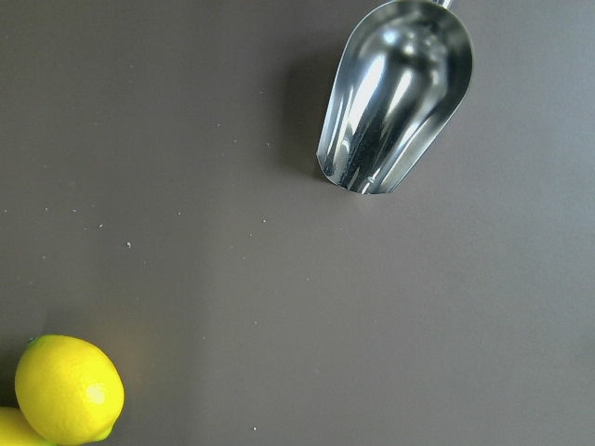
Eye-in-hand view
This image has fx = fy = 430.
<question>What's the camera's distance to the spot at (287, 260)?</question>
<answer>0.364 meters or so.</answer>
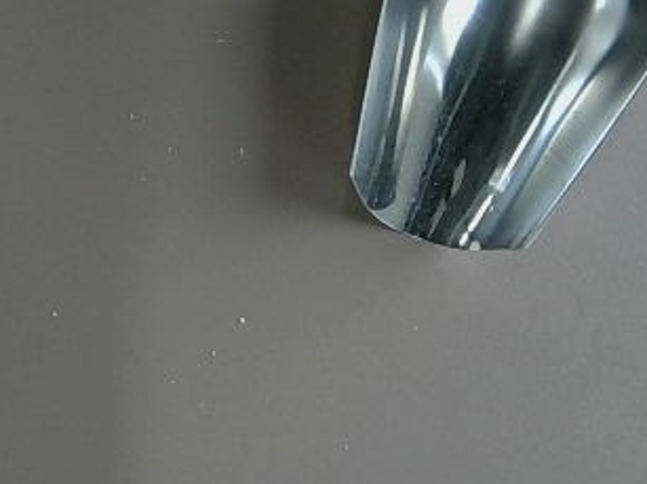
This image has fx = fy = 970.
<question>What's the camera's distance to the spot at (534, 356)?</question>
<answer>0.378 meters or so.</answer>
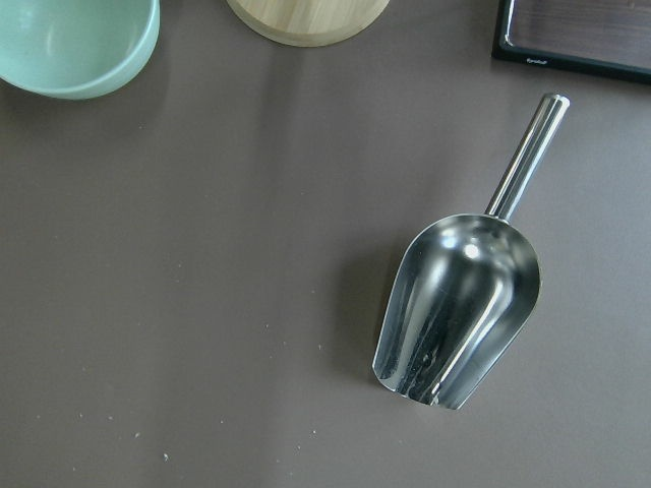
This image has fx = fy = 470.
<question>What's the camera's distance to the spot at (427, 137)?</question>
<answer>0.372 meters or so.</answer>
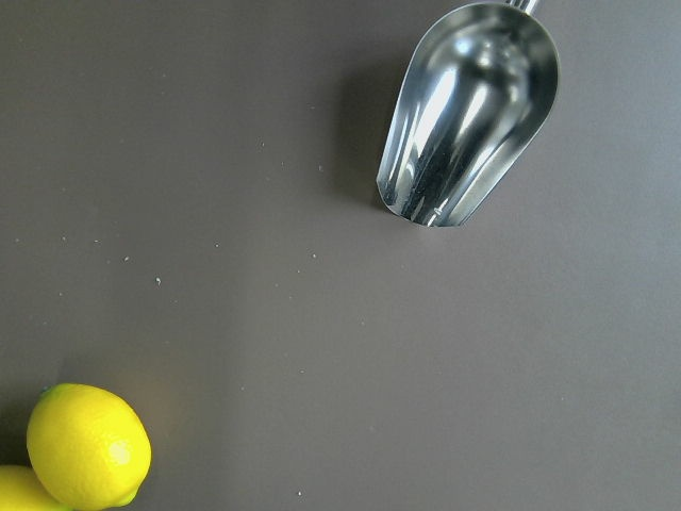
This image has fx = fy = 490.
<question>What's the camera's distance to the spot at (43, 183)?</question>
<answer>0.346 meters or so.</answer>
